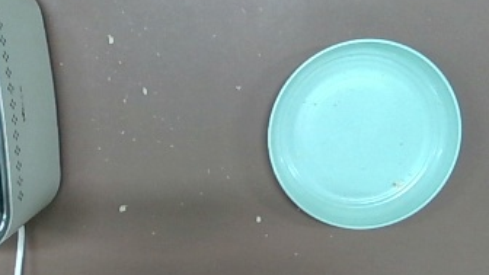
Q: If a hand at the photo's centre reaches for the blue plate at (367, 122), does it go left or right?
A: right
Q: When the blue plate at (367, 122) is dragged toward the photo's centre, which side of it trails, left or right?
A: right
